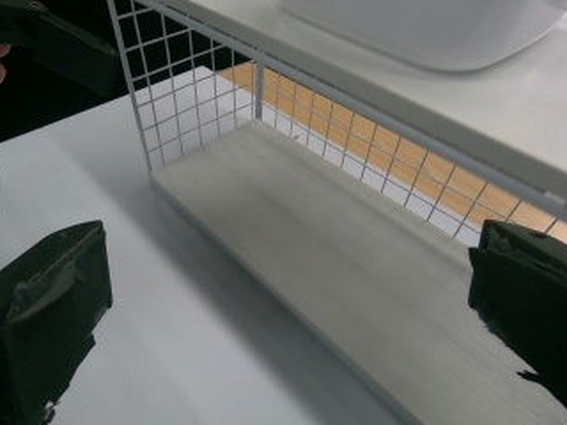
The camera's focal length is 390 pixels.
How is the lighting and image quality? Rather dim, grainy and slightly soft.
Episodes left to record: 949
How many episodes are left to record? 949 episodes
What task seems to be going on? The gripper is open in front of a shelf, perhaps to place or pick something, but the exact task isn't clear.
Give me the range from the camera to the point at pixel 429,30. (Unit: millimeters) ~146 mm
What distance separates the point at 27,30 from the camera in millimeters? ~172 mm
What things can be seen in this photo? A two-level shelf with white wire mesh sides, part of a white object on its top, a white surface, and dark gripper fingers.
